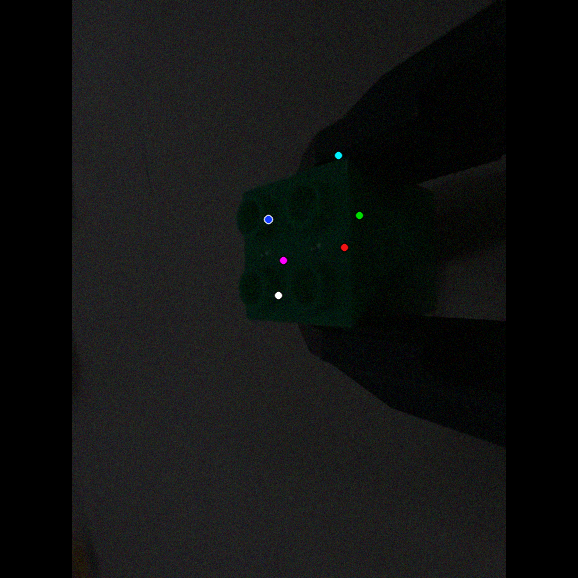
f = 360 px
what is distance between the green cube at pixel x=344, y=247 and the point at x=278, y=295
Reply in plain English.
approx 1.9 cm
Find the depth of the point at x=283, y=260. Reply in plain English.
I'd say 7.7 cm.
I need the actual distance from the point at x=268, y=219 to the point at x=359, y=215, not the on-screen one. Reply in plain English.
I'd say 2.0 cm.
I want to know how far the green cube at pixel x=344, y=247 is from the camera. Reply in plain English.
The camera is 6.6 cm from the green cube at pixel x=344, y=247.
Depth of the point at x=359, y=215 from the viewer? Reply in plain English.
Looks like 6.7 cm.
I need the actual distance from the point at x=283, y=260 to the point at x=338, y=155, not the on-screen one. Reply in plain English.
The distance is about 2.4 cm.
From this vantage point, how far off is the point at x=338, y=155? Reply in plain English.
Close to 7.0 cm.
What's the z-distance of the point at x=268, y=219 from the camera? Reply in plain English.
About 7.7 cm.
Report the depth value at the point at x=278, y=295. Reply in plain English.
Somewhere near 7.7 cm.
